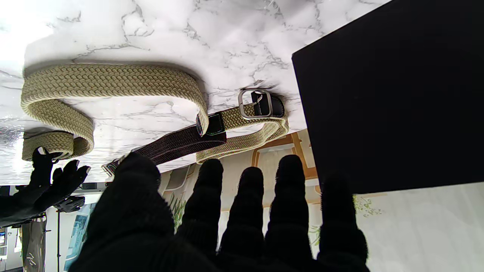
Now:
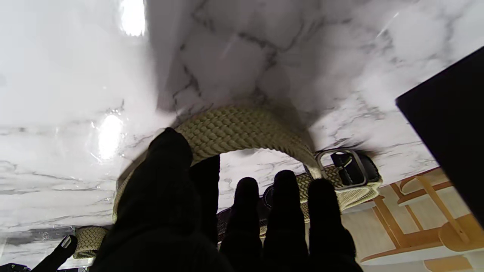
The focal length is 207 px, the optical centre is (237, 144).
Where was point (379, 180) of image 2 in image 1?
[283, 117]
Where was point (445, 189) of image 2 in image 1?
hidden
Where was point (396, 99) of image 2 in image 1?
[292, 54]
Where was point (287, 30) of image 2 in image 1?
out of view
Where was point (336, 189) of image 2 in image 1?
[249, 117]
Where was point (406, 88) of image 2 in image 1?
[297, 47]
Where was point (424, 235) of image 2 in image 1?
hidden
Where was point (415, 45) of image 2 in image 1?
[296, 16]
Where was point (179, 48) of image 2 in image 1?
out of view
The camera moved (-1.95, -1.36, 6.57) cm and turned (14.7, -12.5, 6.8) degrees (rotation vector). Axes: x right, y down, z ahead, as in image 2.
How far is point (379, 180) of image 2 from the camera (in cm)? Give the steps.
Same point in image 1: (283, 117)
Lens distortion: small
Without the rotation = (283, 117) rotated by (-14.7, 12.5, -6.8) degrees = (333, 162)
Parallax in x = 333 - 379 = -46 px
Pixels from centre = 333 - 237 = 96 px
Depth = (focal length * move right - pixels from centre * move ahead) / parallax = (207 * (-1.95) - 96 * 6.57) / (-46) = (-403.65 - 630.72) / (-46) = -1034.37 / (-46) = 22.5 cm
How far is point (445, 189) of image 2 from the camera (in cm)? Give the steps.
Same point in image 1: hidden, so can't triangulate
Depth by eye ≈ 40.3 cm
